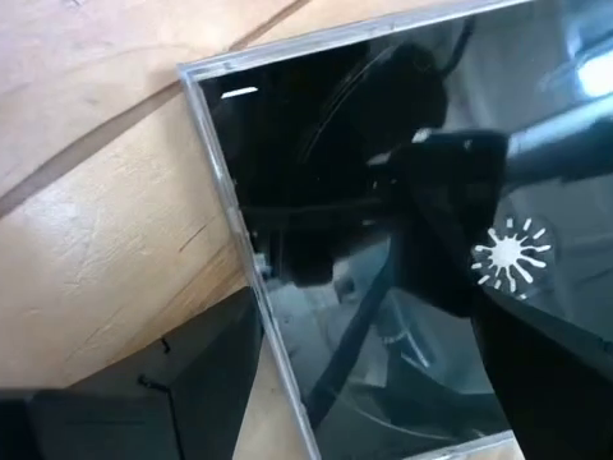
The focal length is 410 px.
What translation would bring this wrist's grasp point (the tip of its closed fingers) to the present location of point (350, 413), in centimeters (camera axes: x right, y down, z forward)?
(-0.5, 2.9, 0.1)

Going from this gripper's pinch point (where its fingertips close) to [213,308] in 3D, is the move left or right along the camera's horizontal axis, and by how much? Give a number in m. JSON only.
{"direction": "left", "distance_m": 0.037}

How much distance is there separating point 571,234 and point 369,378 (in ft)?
0.215

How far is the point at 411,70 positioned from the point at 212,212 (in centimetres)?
5.8

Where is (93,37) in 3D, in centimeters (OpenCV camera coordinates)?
(-3.7, -3.4, 7.5)

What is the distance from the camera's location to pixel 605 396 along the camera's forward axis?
59 mm

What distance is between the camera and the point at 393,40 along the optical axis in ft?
0.321

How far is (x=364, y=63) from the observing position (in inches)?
3.86

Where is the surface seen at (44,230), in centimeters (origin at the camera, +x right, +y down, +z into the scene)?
(-4.5, 0.0, 7.4)

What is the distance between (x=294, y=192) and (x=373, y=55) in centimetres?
3.8

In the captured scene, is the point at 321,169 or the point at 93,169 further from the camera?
the point at 321,169

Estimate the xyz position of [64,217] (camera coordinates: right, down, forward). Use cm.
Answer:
(-4.3, -0.2, 7.5)

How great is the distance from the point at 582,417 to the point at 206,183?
83 mm

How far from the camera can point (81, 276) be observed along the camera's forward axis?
0.078 meters

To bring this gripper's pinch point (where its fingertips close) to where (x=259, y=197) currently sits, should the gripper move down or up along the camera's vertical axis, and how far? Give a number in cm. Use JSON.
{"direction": "up", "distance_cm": 2.8}

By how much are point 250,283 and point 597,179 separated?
0.093 metres

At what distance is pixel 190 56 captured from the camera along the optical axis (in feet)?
0.285

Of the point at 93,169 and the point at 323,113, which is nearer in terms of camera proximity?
the point at 93,169

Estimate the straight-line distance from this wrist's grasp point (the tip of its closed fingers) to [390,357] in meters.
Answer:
0.015

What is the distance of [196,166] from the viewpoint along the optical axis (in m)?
0.090

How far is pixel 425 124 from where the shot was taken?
0.100 m

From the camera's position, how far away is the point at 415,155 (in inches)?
3.98

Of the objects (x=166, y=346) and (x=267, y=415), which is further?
(x=267, y=415)

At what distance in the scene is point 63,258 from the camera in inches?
2.99

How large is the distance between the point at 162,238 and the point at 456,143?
0.072m
